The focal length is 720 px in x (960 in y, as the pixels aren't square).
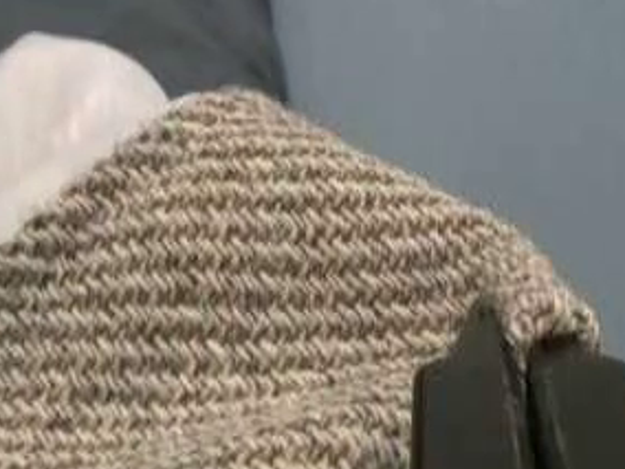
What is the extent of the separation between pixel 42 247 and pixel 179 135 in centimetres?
3.3

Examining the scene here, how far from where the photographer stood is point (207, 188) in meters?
0.161

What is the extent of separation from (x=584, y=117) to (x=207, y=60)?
371 mm

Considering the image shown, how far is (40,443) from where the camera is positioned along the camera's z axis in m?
0.143

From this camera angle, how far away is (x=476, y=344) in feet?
0.388

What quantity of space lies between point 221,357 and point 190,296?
1.2cm

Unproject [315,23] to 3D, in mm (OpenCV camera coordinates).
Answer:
(7, -146, 697)

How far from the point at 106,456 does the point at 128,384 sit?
0.014 metres

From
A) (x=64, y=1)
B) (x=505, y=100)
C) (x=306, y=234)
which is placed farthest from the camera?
(x=64, y=1)

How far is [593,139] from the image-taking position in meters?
0.390

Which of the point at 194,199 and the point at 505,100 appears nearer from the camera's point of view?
the point at 194,199

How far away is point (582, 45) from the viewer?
0.413m

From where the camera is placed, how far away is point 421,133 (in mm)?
526

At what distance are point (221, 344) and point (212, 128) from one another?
0.039 m

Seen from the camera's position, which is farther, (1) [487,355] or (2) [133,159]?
(2) [133,159]

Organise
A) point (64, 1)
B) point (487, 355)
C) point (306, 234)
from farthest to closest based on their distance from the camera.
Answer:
point (64, 1) > point (306, 234) > point (487, 355)

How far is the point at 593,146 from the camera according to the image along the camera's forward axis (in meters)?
0.389

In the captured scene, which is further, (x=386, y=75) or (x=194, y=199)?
(x=386, y=75)

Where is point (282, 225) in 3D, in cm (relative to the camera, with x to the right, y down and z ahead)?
(-0.6, -0.1, 15.6)

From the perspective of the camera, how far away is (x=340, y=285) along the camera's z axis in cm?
14.9

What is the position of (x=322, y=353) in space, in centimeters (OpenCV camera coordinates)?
(0.2, 1.8, 14.5)

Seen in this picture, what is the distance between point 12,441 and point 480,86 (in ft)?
1.283

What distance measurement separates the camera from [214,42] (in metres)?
0.695
